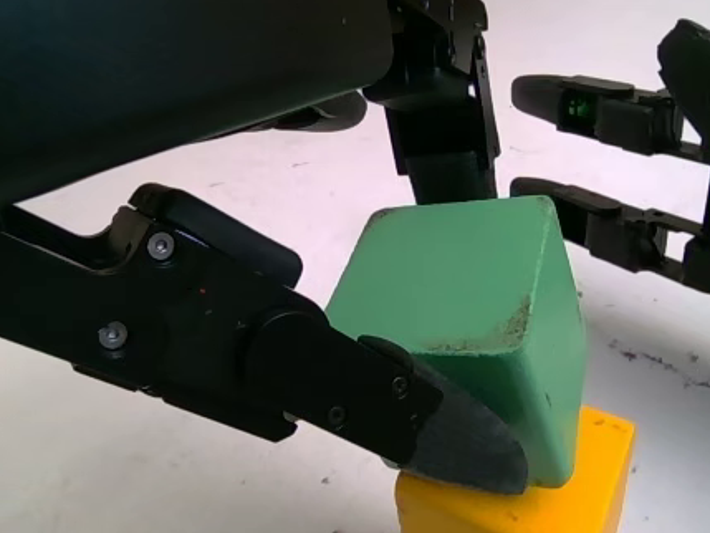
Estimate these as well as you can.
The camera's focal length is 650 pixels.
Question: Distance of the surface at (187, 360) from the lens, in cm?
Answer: 9.1 cm

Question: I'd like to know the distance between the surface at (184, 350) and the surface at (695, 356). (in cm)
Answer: 27.4 cm

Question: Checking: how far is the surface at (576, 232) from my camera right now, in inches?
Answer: 10.4 in

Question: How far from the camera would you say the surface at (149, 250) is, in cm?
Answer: 8.5 cm

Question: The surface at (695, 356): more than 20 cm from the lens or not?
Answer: yes

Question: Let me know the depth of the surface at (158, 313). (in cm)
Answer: 8.8 cm

